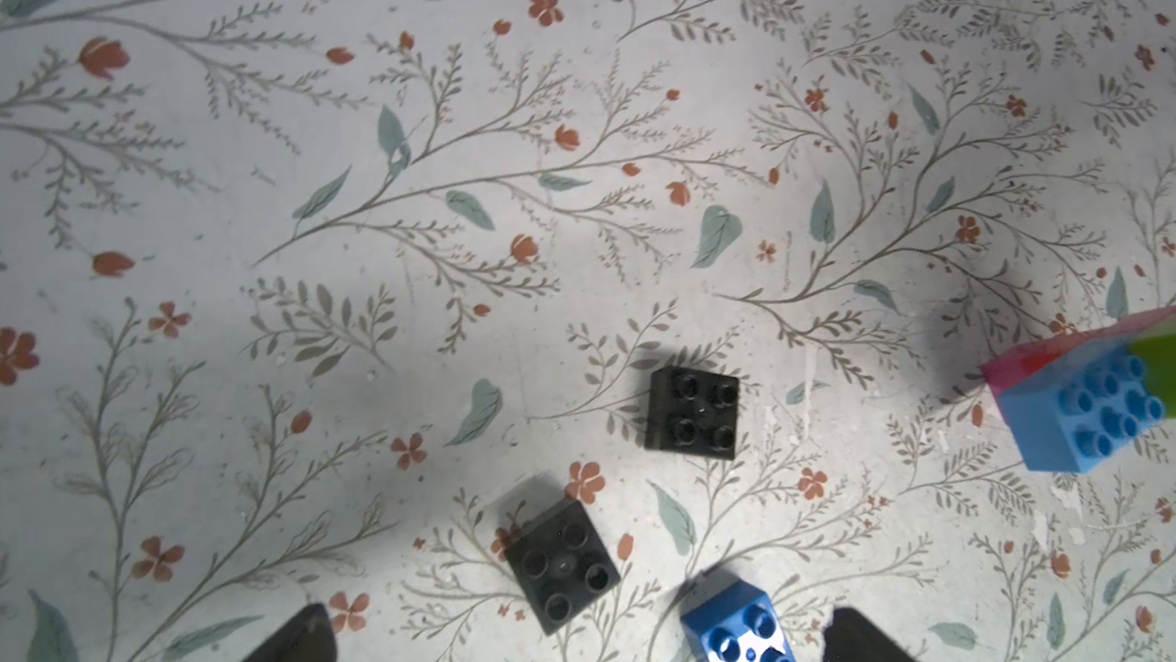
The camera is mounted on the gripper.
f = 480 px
Does the black brick at (x=559, y=576) span less than 2 in in width?
=> Yes
Please say whether the blue brick at (x=740, y=647) appears left or right of the black brick at (x=559, y=576) in the photo.
=> right
